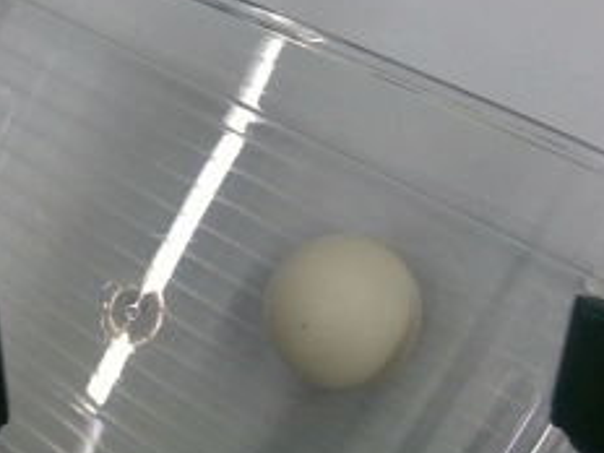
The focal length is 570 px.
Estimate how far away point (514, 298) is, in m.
0.164
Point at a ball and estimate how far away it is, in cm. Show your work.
Pixel: (342, 313)
Edge pixels: (297, 251), (387, 366)
Size in pixels = √((387 - 297)² + (366 - 251)²) = 146 px
Actual size ≈ 4.1 cm
Distance from the camera = focal length × actual size / size in pixels = 570 × 4.1 / 146 = 16.0 cm
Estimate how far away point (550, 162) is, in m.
0.162
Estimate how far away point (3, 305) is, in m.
0.215
